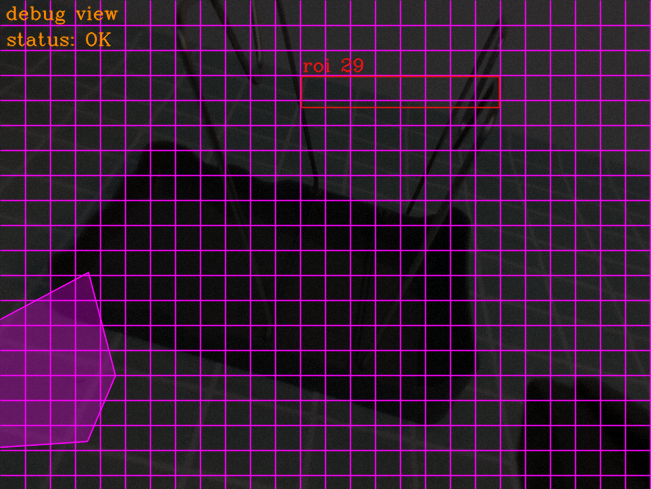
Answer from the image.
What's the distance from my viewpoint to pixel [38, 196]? Pixel [38, 196] sits about 15.8 in away.
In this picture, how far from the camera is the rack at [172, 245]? The depth is 15.9 in.
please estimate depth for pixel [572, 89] The depth is 26.0 in.
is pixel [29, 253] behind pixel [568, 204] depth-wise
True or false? false
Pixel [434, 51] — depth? Looks like 25.1 in.
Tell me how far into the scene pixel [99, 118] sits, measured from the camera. Estimated at 19.4 in.
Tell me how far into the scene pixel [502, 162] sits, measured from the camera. The depth is 25.0 in.
